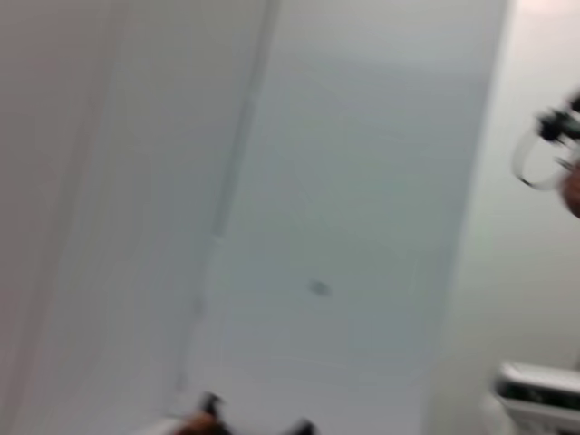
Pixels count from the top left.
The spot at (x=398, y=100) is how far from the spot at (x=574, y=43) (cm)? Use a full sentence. The distance of the spot at (x=574, y=43) from the spot at (x=398, y=100) is about 101.6 centimetres.
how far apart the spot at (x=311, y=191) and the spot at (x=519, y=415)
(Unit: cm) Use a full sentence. The 3D distance between the spot at (x=311, y=191) and the spot at (x=519, y=415) comes to 50.0 centimetres.
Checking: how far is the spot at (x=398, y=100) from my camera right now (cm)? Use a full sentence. In this image, the depth of the spot at (x=398, y=100) is roughly 92.0 centimetres.
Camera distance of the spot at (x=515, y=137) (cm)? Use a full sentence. The spot at (x=515, y=137) appears at a camera distance of 167.7 centimetres.
